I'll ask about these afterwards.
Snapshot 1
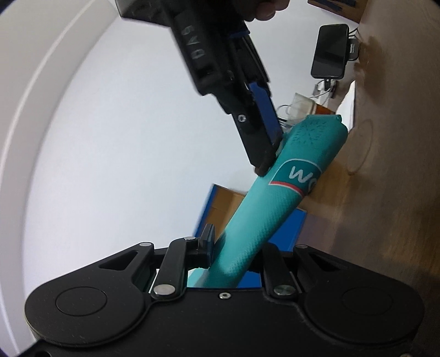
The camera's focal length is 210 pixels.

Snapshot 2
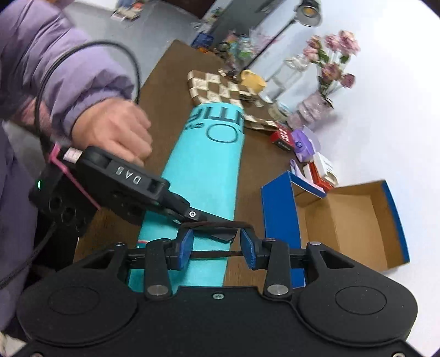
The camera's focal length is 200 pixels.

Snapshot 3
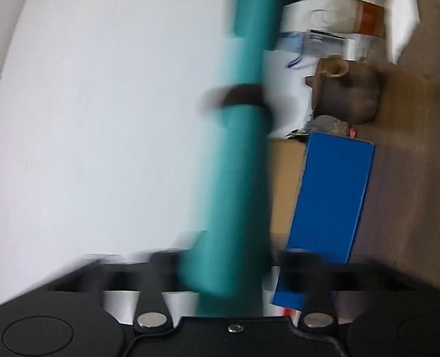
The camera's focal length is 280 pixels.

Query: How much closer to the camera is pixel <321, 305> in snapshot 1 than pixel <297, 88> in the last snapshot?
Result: 80.3 centimeters
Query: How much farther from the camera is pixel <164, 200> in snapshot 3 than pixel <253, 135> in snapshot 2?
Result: 38.5 centimeters
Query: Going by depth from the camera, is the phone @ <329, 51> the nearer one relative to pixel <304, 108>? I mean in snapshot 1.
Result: Yes
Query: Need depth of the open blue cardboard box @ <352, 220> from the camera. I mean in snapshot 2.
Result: ~53.0 centimeters
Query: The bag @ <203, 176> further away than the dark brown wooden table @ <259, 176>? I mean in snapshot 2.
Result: No
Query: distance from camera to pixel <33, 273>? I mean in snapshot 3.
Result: ~138.0 centimeters
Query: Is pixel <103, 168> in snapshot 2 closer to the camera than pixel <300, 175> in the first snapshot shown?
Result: No
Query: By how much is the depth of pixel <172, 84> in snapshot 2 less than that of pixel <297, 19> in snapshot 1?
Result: 23.9 centimeters
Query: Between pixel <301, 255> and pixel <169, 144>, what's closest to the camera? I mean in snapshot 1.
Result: Pixel <301, 255>
